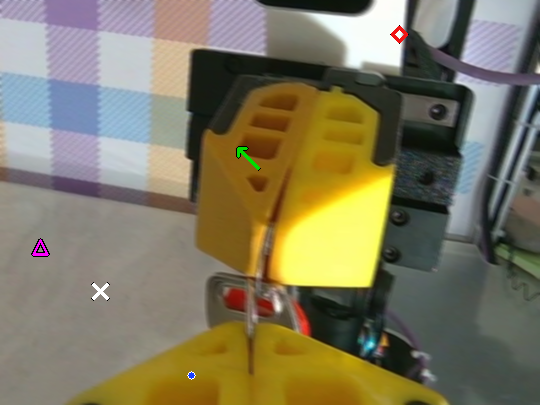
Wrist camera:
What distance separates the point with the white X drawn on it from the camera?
57.1 centimetres
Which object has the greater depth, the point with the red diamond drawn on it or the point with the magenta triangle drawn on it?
the point with the magenta triangle drawn on it
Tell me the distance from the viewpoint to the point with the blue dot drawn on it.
7.3 centimetres
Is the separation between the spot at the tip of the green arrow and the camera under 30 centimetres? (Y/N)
Y
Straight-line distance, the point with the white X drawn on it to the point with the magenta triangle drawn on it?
12.8 centimetres
